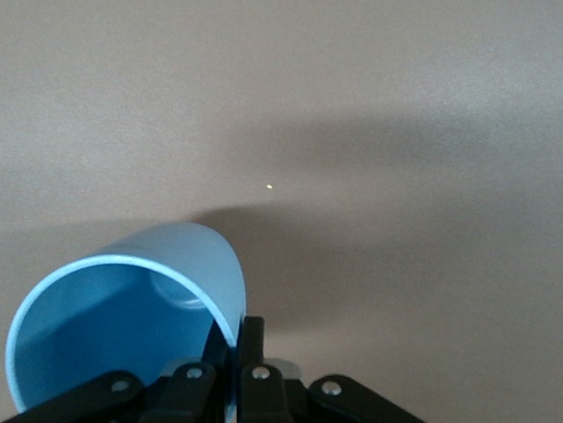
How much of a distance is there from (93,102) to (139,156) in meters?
0.04

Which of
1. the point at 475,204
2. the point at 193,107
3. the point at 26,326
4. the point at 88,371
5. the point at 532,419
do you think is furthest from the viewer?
the point at 532,419

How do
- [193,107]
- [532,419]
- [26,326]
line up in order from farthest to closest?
[532,419] → [193,107] → [26,326]

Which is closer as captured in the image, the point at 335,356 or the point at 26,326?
the point at 26,326

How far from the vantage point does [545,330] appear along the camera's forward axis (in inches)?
10.84

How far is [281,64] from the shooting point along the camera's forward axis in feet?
0.78

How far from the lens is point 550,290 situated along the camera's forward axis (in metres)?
0.27

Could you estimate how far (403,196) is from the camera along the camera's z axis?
25.6 centimetres

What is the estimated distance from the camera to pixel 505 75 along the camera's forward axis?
0.25 metres

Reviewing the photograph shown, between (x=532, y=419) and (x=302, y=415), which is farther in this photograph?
(x=532, y=419)

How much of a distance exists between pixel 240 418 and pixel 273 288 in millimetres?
164

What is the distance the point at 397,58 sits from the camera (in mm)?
243

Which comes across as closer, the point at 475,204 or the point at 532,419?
the point at 475,204

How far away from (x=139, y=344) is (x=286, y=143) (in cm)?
13.2

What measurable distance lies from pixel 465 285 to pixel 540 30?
0.510 ft

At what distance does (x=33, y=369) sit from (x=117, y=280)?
0.06 m

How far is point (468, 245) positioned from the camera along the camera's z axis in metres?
0.26

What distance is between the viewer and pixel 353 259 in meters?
0.26

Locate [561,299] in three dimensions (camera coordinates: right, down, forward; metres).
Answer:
(0.175, 0.055, 0.273)

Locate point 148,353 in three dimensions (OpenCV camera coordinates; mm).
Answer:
(-60, 64, 191)

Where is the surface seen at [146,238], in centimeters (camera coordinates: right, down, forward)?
(-5.5, 1.1, 17.2)

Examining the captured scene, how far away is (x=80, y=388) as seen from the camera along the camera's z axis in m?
0.11

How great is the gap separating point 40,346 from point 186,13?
0.597 feet
